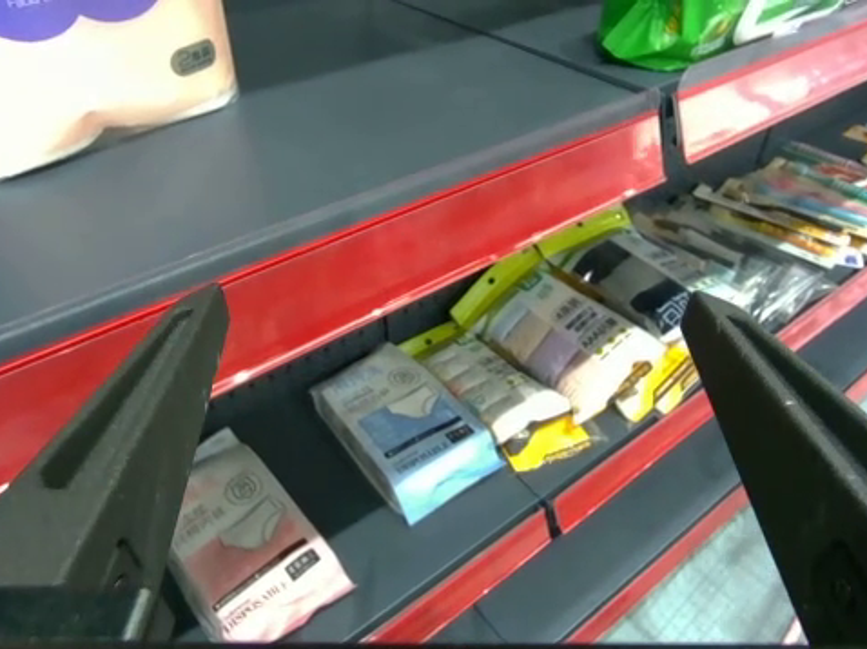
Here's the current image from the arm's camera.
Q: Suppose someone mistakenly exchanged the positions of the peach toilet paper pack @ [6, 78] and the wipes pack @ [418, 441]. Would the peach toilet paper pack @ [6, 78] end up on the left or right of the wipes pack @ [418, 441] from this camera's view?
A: Right.
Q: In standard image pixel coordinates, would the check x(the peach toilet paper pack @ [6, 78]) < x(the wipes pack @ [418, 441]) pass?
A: Yes.
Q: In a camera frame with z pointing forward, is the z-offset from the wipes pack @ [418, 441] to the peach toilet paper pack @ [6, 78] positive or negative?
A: Negative.
